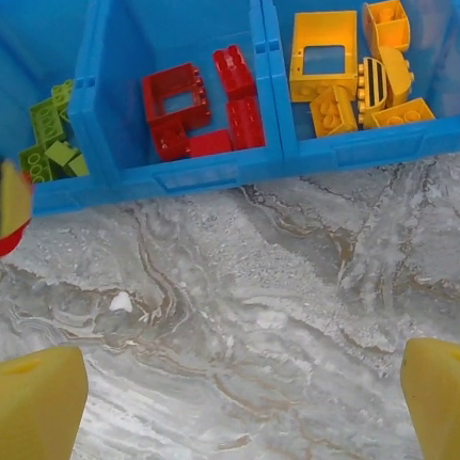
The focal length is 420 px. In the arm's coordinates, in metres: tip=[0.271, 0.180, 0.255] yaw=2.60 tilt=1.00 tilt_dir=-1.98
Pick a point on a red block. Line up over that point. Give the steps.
Red block: at (238, 80)
Spot straight below the gripper: (315, 423)
Offset right in the picture: about -0.041 m
Offset up in the picture: about 0.316 m
Picture right, in the arm's axes = (cos(yaw), sin(yaw)) = (cos(2.60), sin(2.60)) = (-0.857, 0.516)
Picture up, in the arm's axes = (-sin(yaw), cos(yaw)) = (-0.516, -0.857)
Move = offset right * picture right + offset up * picture up = -0.041 * (-0.857, 0.516) + 0.316 * (-0.516, -0.857) = (-0.128, -0.292) m
New position = tip + move = (0.271, 0.180) + (-0.128, -0.292) = (0.143, -0.112) m
Distance to move = sqrt((-0.128)^2 + (-0.292)^2) = 0.319 m
Lined up before moving (within 0.02 m)? 0.319 >= 0.02, so no
